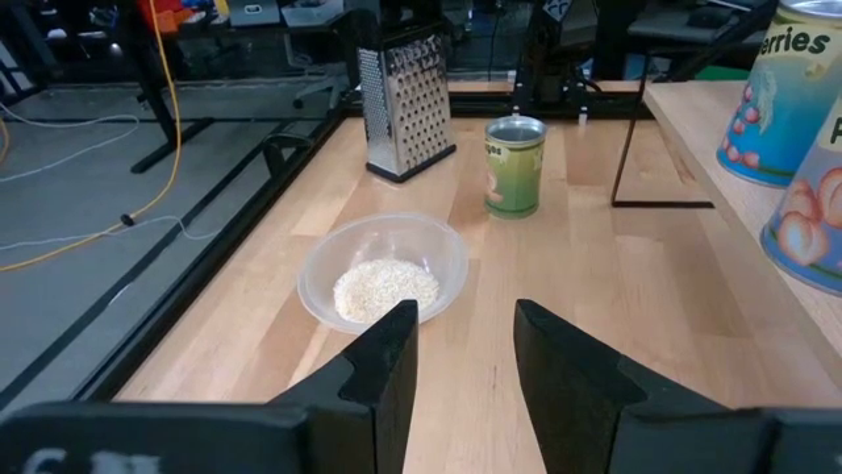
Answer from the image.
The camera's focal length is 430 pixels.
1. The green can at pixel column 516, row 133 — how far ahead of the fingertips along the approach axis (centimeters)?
39.7 centimeters
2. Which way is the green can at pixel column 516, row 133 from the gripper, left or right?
Right
